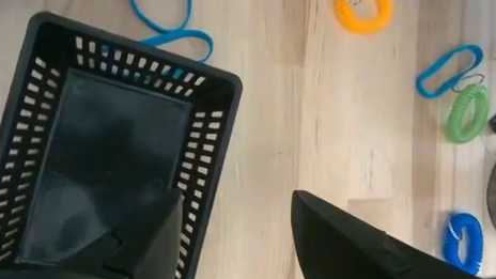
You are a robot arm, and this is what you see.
How far off is the blue coil seen at (464, 221) from whoever took this picture? Give it in m. A rough figure will do. The blue coil seen at (464, 221) sits about 0.31m away.
Lateral offset direction of the blue coil seen at (464, 221) relative to the TCP: left or right? Right, I think.
I'm the arm. In my wrist camera, how far is the blue coil seen at (464, 221) above or below where I'm pointing? Give it in m. A rough figure will do. Shift 0.12m down to line up.
